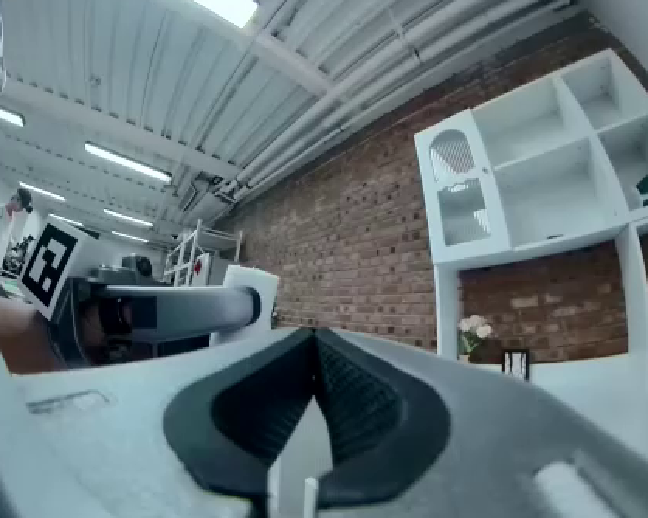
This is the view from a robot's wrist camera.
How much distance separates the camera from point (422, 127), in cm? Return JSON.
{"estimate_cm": 140.3}
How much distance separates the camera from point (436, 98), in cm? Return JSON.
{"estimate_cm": 132.7}
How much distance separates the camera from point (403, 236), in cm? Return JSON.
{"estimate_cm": 144.0}
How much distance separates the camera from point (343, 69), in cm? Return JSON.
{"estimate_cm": 157.2}
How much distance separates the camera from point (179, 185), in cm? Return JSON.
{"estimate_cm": 374.8}
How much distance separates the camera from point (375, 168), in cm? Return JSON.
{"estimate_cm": 168.4}
